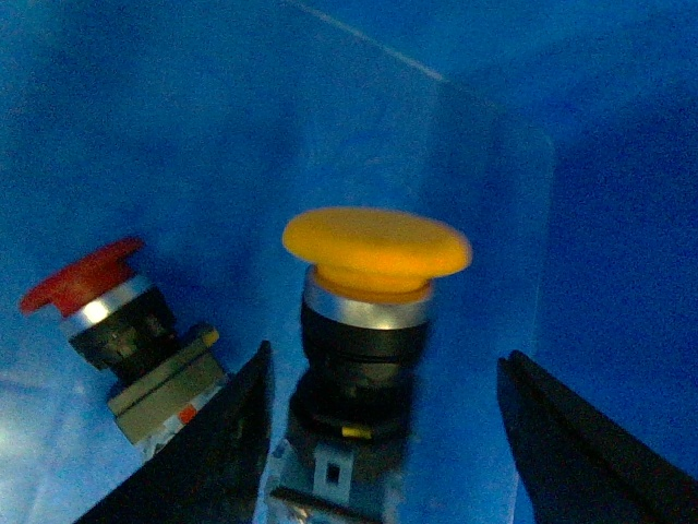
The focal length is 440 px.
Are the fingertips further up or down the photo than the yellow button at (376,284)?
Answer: down
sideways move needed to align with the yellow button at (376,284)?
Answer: left 0.2cm
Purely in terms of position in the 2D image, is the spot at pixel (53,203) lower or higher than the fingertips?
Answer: higher
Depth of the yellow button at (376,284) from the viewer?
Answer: 9.1cm
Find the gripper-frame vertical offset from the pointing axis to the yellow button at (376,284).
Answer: up 2.1cm
